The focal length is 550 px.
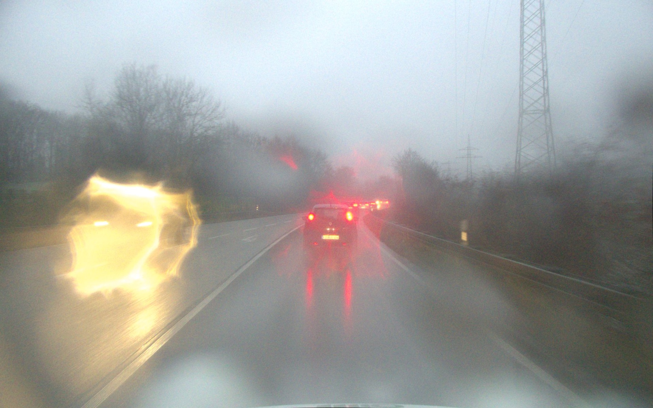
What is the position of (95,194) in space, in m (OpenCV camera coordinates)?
(-10.14, -0.25, 23.56)

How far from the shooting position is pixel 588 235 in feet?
37.9

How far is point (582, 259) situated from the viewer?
1180 cm

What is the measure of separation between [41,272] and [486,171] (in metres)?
16.5

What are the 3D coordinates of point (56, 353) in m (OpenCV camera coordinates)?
(-2.78, 1.47, 5.54)

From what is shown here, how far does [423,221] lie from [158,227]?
60.9 feet

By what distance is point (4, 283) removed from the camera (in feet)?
33.2

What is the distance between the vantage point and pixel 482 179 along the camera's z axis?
22.1m

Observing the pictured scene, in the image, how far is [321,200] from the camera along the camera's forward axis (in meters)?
15.6

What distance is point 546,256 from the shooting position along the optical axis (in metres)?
14.5

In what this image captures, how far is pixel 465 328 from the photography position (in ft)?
39.2

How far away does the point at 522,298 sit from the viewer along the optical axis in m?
8.92

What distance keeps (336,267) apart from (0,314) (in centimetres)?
917

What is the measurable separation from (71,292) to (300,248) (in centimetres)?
717

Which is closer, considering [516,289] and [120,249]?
[516,289]

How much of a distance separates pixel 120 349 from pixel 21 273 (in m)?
7.02

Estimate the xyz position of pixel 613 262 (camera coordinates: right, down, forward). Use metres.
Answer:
(5.69, 1.19, 11.13)

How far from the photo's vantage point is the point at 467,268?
12295 mm

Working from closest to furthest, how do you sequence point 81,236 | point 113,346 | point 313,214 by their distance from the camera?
point 113,346
point 313,214
point 81,236

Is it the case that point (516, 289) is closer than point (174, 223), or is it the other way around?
point (516, 289)

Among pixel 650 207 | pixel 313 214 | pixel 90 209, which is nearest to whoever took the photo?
pixel 650 207

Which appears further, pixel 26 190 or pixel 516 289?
pixel 26 190

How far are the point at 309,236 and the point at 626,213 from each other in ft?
26.1
